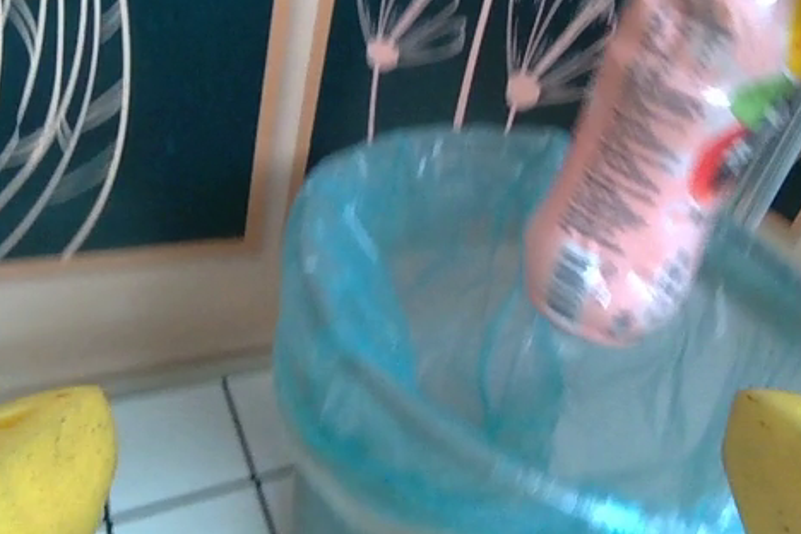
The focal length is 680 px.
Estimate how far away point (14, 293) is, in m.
0.484
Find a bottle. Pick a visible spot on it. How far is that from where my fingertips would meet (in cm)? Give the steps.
Where the fingertips would meet: at (419, 421), depth ≈ 9.4 cm
Bottle: at (726, 24), depth ≈ 21.6 cm
Ahead = object depth - fingertip depth = 21.6 - 9.4 = 12.2 cm
Right of the fingertips ≈ 10.0 cm
Down from the fingertips ≈ -8.2 cm
Distance = √(ahead² + right² + down²) = √(12.2² + 10.0² + (-8.2)²) = 17.8 cm
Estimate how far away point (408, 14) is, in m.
0.507
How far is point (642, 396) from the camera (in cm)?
42.0
